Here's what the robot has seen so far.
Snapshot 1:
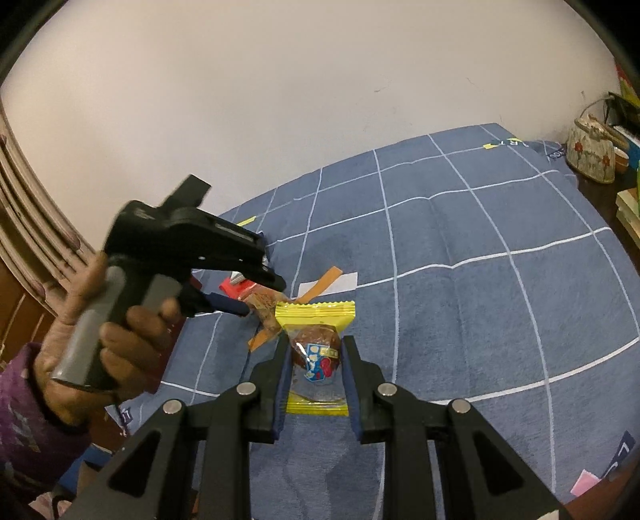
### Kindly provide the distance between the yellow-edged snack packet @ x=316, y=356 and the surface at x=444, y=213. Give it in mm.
246 millimetres.

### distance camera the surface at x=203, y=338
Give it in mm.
328 millimetres.

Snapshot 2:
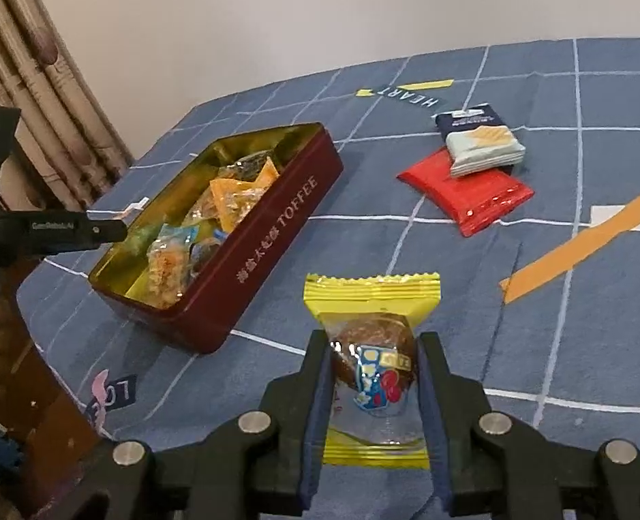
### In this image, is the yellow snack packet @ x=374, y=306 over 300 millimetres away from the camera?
No.

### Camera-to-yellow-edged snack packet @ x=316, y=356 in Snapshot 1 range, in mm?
109 millimetres.

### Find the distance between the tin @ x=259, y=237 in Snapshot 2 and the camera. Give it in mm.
330 millimetres.

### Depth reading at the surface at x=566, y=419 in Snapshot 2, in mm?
164 millimetres.

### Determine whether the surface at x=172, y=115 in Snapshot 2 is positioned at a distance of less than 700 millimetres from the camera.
No.

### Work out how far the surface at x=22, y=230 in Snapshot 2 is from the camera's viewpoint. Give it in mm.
215 millimetres.

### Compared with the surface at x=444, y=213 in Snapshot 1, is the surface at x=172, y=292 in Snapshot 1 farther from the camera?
No.

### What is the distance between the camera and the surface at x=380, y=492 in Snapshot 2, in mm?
182 millimetres.

